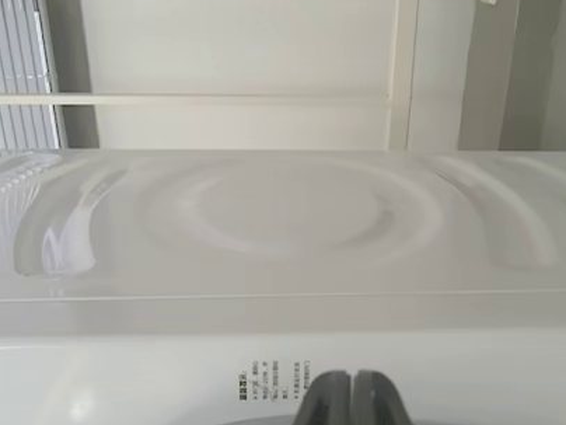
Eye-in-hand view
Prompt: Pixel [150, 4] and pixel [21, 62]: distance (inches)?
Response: ~9.3 inches

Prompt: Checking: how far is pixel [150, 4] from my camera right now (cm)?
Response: ~113.7 centimetres

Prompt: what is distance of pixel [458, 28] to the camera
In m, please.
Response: ~1.168 metres

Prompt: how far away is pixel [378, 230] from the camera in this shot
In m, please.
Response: ~0.550 metres

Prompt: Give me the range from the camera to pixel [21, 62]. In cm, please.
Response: ~117.6 centimetres

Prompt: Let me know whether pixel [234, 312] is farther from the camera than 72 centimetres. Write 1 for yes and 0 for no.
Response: 0

